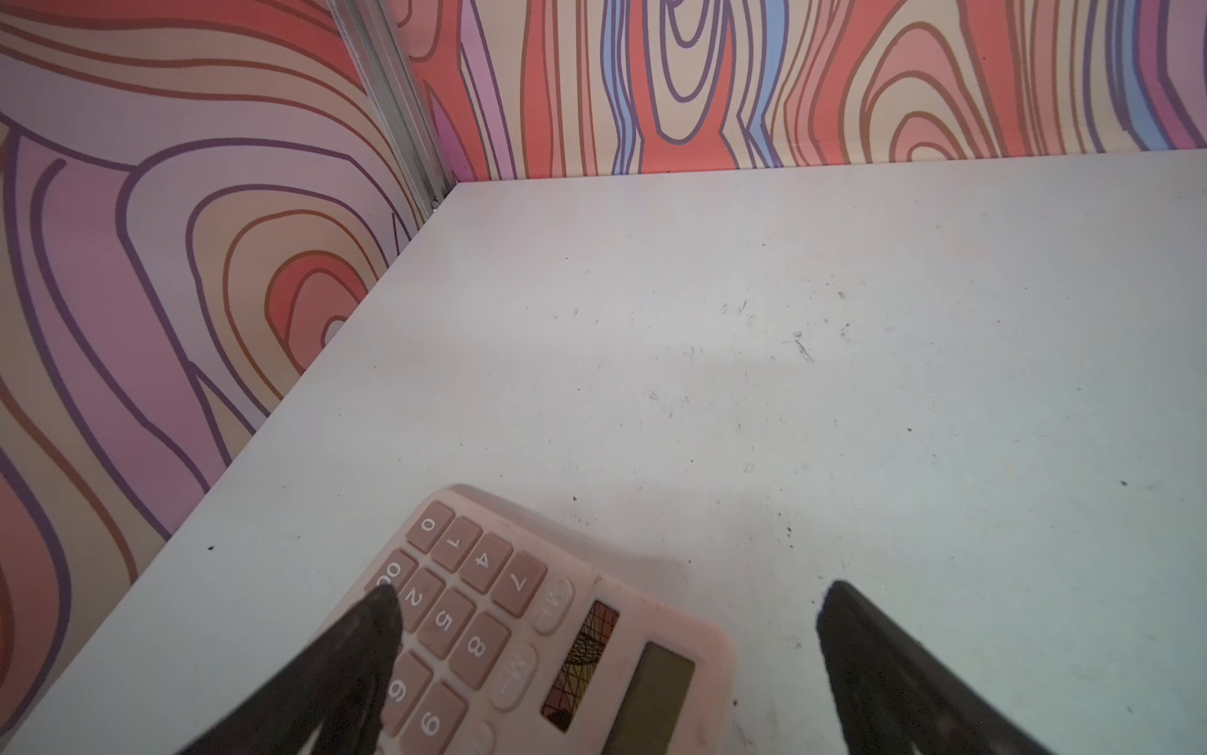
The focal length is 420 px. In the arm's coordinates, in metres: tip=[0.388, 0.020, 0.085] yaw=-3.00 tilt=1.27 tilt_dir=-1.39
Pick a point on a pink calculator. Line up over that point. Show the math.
Pink calculator: at (547, 662)
Spot straight below the gripper: (620, 668)
Offset right in the picture ≈ -0.024 m
Offset up in the picture ≈ 0.003 m
Picture right, in the arm's axes = (cos(yaw), sin(yaw)) = (cos(-3.00), sin(-3.00)) = (-0.990, -0.141)
Picture up, in the arm's axes = (-sin(yaw), cos(yaw)) = (0.141, -0.990)
Move = offset right × picture right + offset up × picture up = -0.024 × (-0.990, -0.141) + 0.003 × (0.141, -0.990) = (0.024, 0.000) m
New position = tip + move = (0.388, 0.020) + (0.024, 0.000) = (0.412, 0.020) m
Distance to move = √(0.024² + 0.000²) = 0.024 m
Already lined up (within 0.02 m)? 0.024 ≥ 0.02, so no
